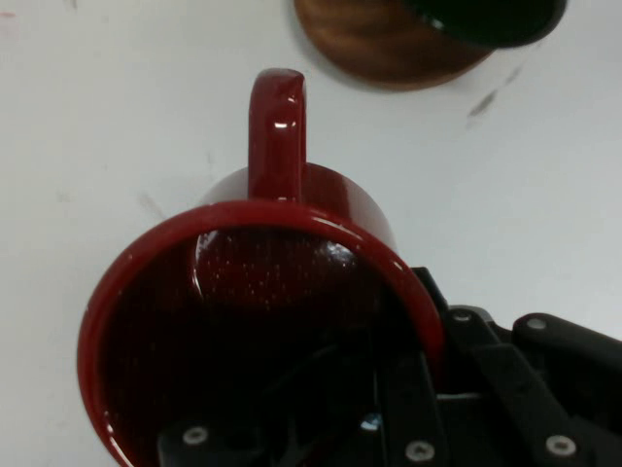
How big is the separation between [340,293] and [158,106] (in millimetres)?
237

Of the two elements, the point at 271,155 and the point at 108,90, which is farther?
the point at 108,90

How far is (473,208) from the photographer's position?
1.117 ft

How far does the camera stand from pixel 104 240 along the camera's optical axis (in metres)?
0.371

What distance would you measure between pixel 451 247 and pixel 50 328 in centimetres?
24.9

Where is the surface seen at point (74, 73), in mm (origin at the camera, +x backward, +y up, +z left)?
(-395, 106, 158)

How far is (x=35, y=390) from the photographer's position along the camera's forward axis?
362 millimetres

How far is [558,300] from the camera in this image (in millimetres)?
325

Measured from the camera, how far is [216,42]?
1.259 ft

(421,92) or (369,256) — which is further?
(421,92)

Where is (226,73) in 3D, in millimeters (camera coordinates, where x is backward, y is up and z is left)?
(-379, 102, 54)

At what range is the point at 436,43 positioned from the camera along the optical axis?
347mm

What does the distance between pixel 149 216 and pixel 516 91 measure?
0.770 ft

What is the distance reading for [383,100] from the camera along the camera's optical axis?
0.360m

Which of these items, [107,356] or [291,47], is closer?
[107,356]

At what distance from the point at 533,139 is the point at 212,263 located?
8.90 inches

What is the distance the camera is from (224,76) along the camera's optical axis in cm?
37.8

